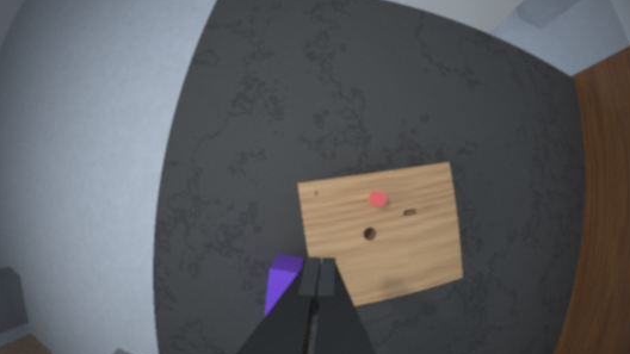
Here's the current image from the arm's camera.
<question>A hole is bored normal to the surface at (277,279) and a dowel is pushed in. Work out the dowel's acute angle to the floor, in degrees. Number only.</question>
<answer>90</answer>
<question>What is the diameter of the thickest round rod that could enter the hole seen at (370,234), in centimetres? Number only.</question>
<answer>1.6</answer>
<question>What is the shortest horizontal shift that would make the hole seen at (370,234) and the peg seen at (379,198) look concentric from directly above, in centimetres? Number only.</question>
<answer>4.2</answer>
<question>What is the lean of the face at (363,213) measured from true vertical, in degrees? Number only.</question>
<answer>90</answer>
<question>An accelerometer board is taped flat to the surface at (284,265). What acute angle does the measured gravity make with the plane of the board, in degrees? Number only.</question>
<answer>1</answer>
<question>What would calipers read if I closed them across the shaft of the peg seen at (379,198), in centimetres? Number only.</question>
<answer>1.6</answer>
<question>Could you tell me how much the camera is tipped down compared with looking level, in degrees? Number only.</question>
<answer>85</answer>
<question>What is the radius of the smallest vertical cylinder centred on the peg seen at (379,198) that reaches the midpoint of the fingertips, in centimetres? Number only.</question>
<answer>7.8</answer>
